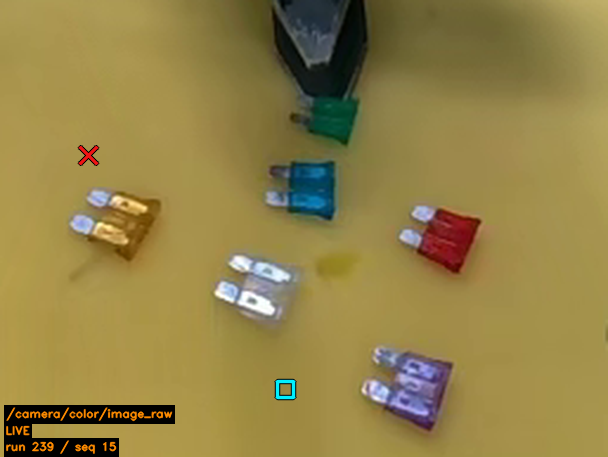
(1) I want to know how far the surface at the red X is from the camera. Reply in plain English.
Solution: Close to 25.0 centimetres.
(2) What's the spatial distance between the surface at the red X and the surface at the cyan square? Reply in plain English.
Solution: The distance is about 8.4 centimetres.
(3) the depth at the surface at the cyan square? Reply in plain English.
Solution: The camera is 22.1 centimetres from the surface at the cyan square.
